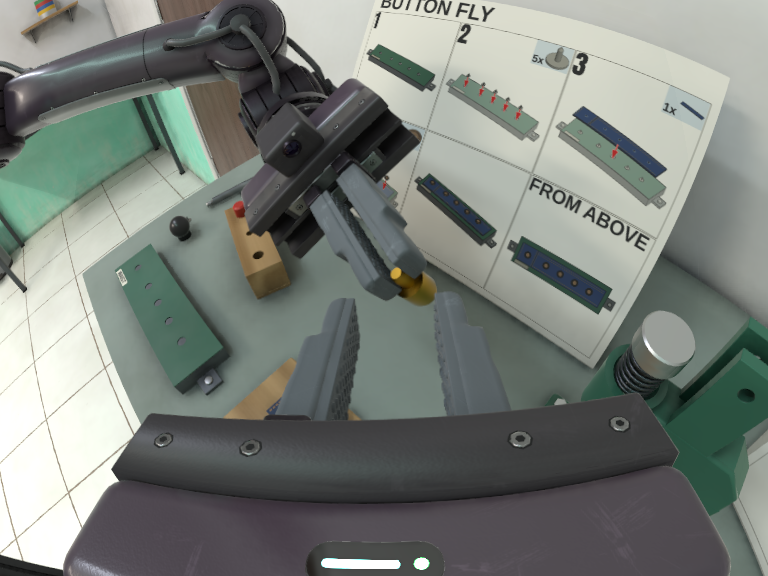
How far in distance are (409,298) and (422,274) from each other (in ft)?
0.044

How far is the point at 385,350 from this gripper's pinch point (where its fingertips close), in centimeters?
23.6

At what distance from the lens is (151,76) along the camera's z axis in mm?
255

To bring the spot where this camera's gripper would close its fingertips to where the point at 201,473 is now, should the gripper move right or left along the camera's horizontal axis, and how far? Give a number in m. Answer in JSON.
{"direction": "left", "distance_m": 0.039}

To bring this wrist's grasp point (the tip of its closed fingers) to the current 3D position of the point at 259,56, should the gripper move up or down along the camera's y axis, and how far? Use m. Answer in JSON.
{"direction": "up", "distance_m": 0.192}

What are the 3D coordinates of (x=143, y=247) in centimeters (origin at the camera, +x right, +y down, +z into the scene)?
(-37.3, -6.3, 54.2)

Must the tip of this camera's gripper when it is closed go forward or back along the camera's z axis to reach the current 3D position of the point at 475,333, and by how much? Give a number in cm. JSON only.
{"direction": "back", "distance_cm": 3.8}

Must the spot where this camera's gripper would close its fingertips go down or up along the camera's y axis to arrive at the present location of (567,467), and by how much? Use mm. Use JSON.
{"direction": "down", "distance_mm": 19}

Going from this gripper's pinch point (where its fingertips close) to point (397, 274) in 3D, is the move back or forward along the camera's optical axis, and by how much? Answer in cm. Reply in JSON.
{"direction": "forward", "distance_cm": 2.4}

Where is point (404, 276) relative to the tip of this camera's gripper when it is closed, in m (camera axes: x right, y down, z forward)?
(0.005, -0.017, 0.024)

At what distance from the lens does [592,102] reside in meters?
0.300

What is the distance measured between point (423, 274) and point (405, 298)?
15mm

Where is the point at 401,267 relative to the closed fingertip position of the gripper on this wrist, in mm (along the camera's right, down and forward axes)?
(3, -21, 17)

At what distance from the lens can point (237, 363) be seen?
398 millimetres

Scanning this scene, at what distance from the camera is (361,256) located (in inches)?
7.40

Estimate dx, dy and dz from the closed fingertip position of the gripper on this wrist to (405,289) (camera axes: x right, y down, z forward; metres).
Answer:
(0.006, -0.011, 0.032)

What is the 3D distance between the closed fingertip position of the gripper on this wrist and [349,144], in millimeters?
125

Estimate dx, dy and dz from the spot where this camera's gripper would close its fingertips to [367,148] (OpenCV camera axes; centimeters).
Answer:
(-1.5, -9.5, 6.5)

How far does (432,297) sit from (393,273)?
0.086ft

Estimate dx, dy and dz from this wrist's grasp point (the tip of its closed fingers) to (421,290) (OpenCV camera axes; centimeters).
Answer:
(1.3, -1.1, 2.9)
